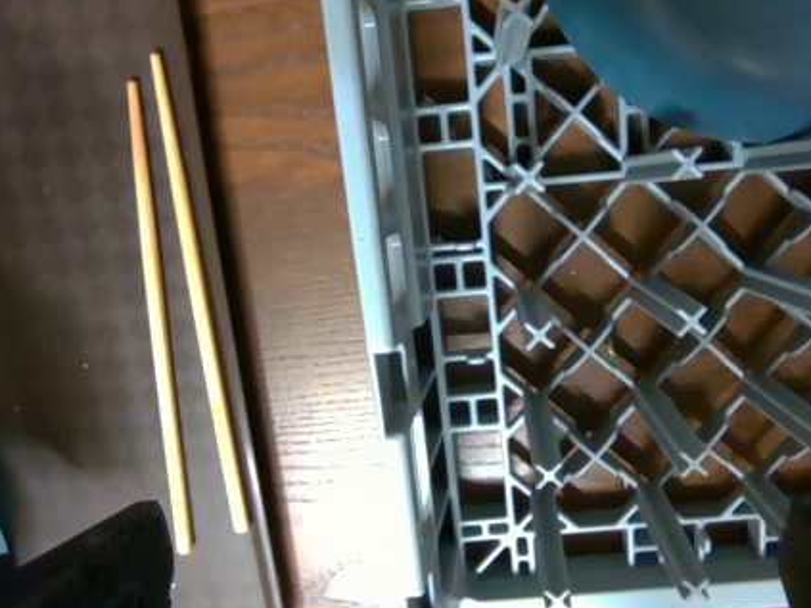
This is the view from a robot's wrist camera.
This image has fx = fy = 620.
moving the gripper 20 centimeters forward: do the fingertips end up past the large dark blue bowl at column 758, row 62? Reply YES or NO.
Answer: YES
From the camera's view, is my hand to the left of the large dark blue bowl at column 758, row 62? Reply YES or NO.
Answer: YES
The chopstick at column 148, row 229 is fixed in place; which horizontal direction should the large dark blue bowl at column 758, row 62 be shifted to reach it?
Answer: Left
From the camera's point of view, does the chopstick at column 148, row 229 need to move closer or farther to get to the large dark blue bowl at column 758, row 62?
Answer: Closer
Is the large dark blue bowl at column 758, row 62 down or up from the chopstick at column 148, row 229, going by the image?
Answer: Up
